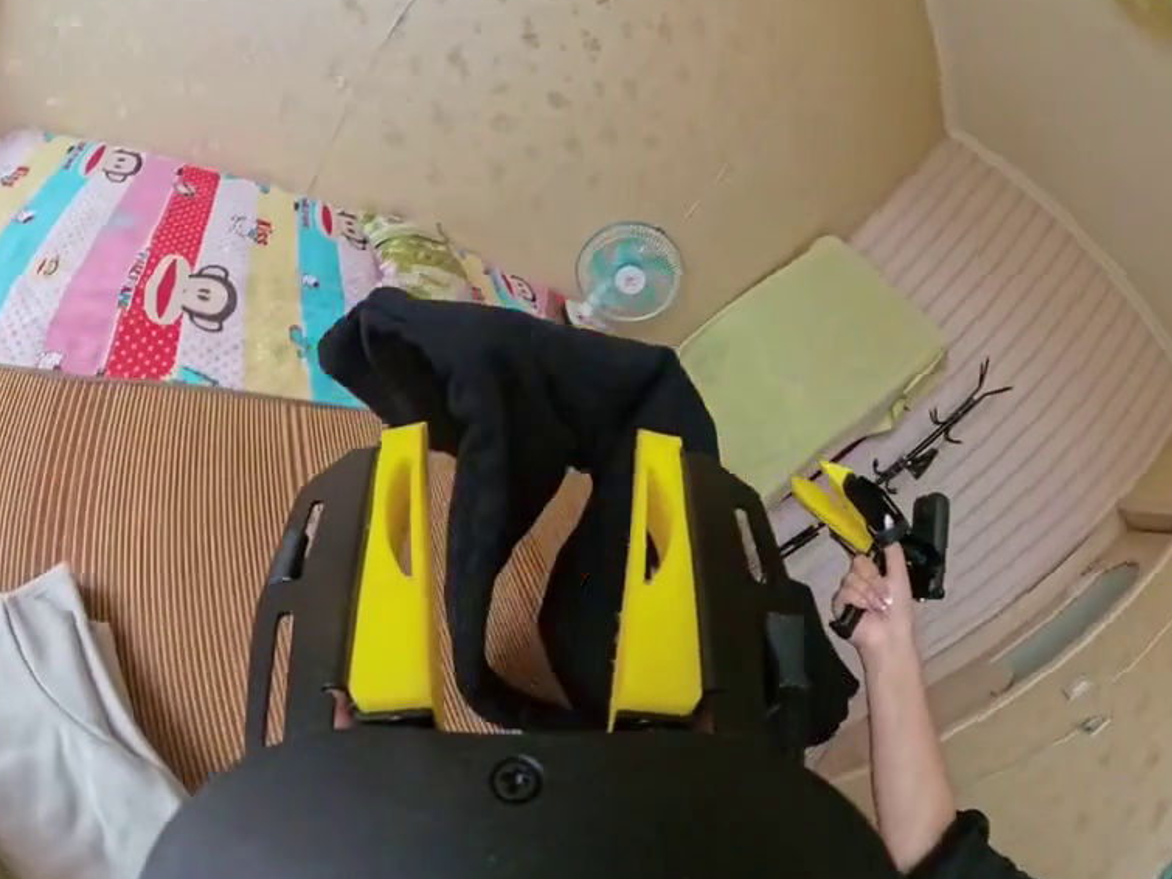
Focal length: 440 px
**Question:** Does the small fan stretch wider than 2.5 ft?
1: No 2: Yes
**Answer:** 1

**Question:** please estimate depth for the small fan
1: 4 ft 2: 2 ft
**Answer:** 1

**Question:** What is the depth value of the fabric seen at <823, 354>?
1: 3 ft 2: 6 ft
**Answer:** 2

